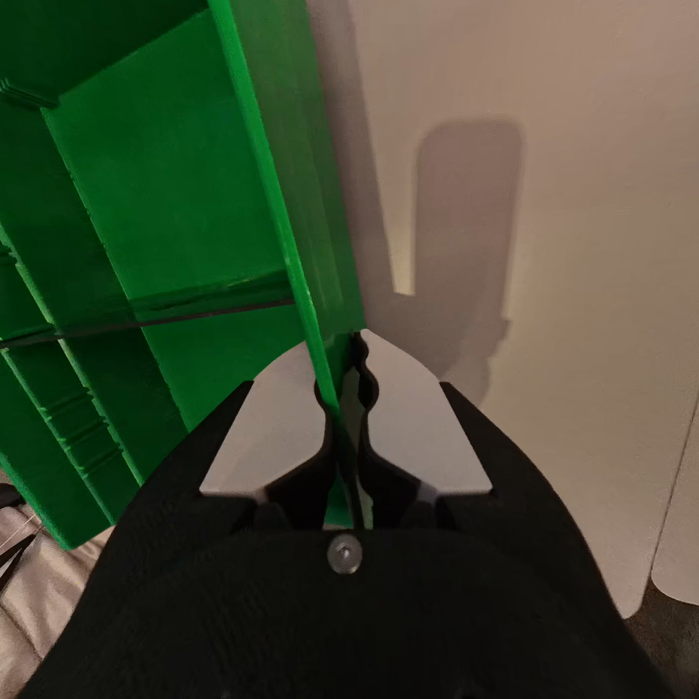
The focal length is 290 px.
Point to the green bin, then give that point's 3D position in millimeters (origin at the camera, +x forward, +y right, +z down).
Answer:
[181, 226], at (180, -103, -75)

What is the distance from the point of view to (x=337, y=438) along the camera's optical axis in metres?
0.102

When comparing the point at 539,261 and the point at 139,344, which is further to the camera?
the point at 139,344

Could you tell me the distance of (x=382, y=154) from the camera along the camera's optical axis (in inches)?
6.12

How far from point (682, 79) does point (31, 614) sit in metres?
0.681

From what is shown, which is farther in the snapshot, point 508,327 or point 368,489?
point 508,327

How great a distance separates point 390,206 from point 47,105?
204mm

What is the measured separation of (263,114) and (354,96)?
110 mm

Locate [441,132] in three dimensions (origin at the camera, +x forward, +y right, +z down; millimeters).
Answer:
(145, 45, -107)

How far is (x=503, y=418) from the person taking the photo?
182 mm

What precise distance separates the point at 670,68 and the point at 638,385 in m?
0.138

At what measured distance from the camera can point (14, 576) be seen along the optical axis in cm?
36.7

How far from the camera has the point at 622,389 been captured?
0.516ft

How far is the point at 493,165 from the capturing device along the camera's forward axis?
0.469 feet

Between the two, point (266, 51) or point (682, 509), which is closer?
point (266, 51)

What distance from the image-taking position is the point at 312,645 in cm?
4.1

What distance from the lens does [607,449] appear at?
16.9 centimetres

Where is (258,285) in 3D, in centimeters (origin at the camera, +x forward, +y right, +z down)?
(15.6, -4.8, -3.4)
